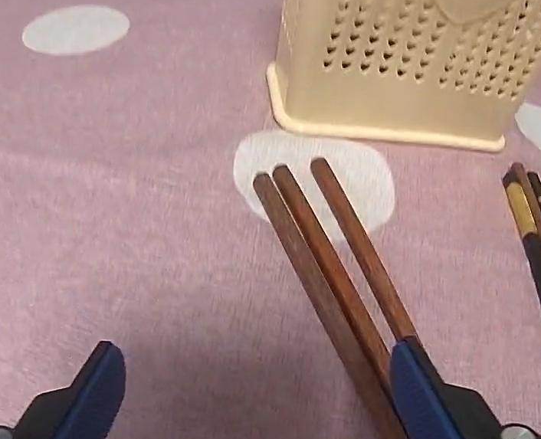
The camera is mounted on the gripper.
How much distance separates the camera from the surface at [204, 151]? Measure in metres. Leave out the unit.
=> 0.201
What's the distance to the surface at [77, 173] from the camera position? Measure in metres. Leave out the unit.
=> 0.182
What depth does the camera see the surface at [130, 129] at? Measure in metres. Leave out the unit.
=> 0.204
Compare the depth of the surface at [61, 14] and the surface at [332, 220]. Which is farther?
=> surface at [61, 14]
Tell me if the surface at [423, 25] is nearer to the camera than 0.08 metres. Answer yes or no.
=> No
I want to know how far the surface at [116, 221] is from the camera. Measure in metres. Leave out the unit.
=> 0.169
